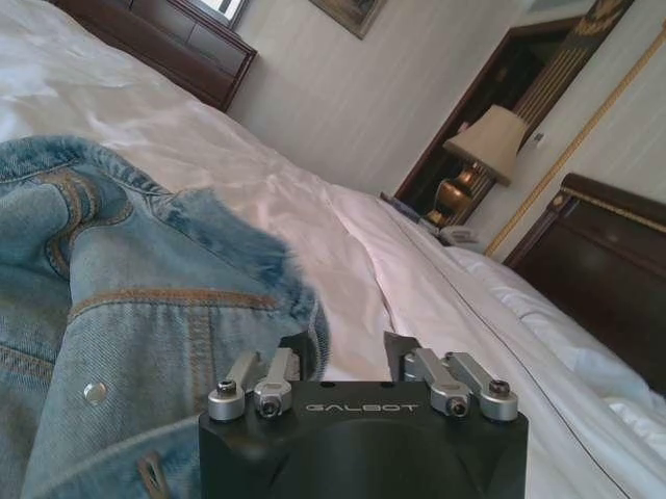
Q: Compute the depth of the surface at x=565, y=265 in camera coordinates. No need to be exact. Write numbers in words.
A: One hundred sixty-eight centimetres.
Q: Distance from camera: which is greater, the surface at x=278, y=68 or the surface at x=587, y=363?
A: The surface at x=278, y=68.
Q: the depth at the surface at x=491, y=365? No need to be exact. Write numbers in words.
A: Fifty-four centimetres.
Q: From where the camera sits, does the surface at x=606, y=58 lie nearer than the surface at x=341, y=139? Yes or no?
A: Yes.
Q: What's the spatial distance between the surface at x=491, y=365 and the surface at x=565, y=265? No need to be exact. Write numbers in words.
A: One hundred thirty-seven centimetres.
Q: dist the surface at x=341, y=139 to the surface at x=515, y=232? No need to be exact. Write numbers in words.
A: One hundred seventy-six centimetres.
